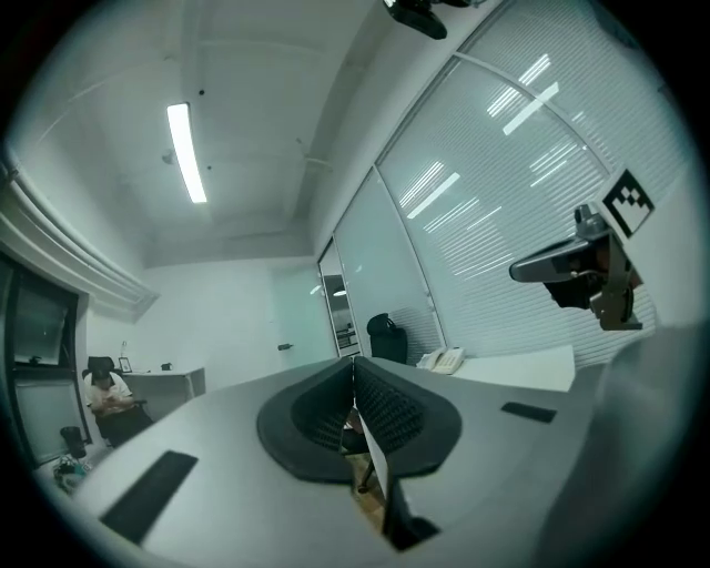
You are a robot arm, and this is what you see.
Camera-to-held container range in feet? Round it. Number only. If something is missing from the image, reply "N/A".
N/A
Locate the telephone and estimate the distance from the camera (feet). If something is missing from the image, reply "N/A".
<444, 358>, 3 feet
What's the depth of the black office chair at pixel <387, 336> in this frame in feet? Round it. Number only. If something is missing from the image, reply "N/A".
4
